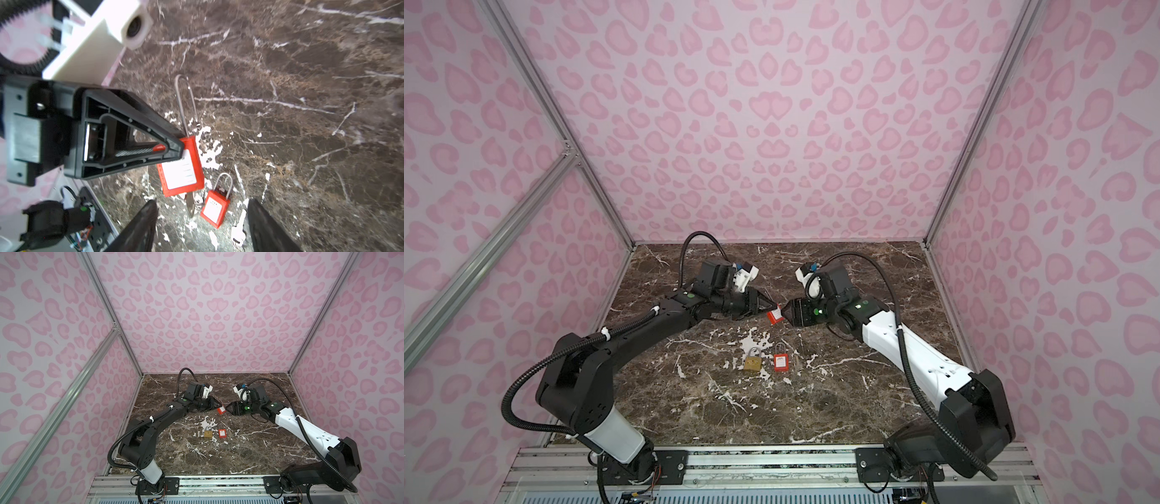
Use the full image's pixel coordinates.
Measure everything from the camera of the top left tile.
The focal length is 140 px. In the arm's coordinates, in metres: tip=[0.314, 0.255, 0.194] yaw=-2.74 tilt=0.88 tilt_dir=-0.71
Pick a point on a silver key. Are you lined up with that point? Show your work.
Silver key: pixel (190, 204)
Going straight down, the gripper lands at: (249, 185)
Gap right in the picture ~ -0.118 m
Gap up in the picture ~ -0.038 m
Picture right, in the arm's axes = (cos(yaw), sin(yaw)) = (cos(-2.74), sin(-2.74)) = (-0.920, -0.391)
Picture up, in the arm's axes = (-sin(yaw), cos(yaw)) = (0.391, -0.920)
Move = gap right * picture right + gap up * picture up = -0.118 * (-0.920, -0.391) + (-0.038) * (0.391, -0.920) = (0.094, 0.081) m
Target = tip + move = (0.314, 0.255) + (0.094, 0.081) = (0.408, 0.336) m
Length of the move = sqrt(0.094**2 + 0.081**2) = 0.124 m
Lined up (within 0.02 m)? 0.124 >= 0.02, so no
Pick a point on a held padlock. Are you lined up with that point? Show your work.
Held padlock: pixel (180, 168)
Going straight down, the gripper lands at: (249, 185)
Gap right in the picture ~ -0.028 m
Gap up in the picture ~ 0.024 m
Picture right, in the arm's axes = (cos(yaw), sin(yaw)) = (cos(-2.74), sin(-2.74)) = (-0.920, -0.391)
Picture up, in the arm's axes = (-sin(yaw), cos(yaw)) = (0.391, -0.920)
Move = gap right * picture right + gap up * picture up = -0.028 * (-0.920, -0.391) + 0.024 * (0.391, -0.920) = (0.035, -0.011) m
Target = tip + move = (0.314, 0.255) + (0.035, -0.011) = (0.349, 0.244) m
Length of the move = sqrt(0.035**2 + (-0.011)**2) = 0.037 m
Lined up (within 0.02 m)? 0.037 >= 0.02, so no
